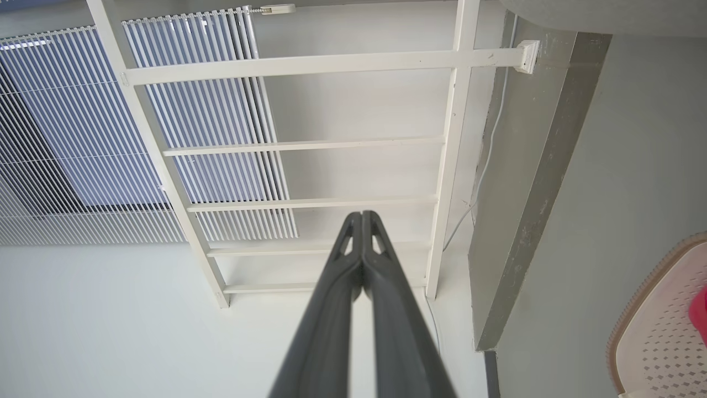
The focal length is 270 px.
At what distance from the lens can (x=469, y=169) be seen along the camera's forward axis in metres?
1.046

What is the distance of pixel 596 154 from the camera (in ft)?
1.786

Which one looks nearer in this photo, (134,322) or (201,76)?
(201,76)

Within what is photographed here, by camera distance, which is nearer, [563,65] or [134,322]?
[563,65]

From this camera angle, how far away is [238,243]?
1.090 metres

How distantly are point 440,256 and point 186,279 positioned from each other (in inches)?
42.95

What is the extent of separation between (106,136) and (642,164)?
60.69 inches

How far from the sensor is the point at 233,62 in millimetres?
655

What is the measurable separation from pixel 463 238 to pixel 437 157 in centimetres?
35.9

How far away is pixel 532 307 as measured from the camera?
794mm

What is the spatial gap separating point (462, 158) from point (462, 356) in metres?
0.767

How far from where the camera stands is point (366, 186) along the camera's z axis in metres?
1.114

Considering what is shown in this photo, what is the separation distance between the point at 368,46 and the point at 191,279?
1191mm

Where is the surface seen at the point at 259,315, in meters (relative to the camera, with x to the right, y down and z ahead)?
(-0.385, 0.488, 1.117)

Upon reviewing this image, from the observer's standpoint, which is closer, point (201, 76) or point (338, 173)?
point (201, 76)

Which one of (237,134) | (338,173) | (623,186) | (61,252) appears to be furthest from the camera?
(61,252)

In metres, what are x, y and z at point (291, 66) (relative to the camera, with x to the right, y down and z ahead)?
(-0.150, -0.324, 0.658)

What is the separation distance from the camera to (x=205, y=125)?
84.5 centimetres

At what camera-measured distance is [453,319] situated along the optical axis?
3.504 feet

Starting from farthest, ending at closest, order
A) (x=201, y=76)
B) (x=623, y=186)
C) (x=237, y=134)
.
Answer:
(x=237, y=134) > (x=201, y=76) > (x=623, y=186)

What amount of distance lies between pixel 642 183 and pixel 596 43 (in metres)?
0.276

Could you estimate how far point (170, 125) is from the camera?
844 millimetres

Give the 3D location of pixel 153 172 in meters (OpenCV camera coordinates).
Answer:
(-0.800, -0.105, 1.067)
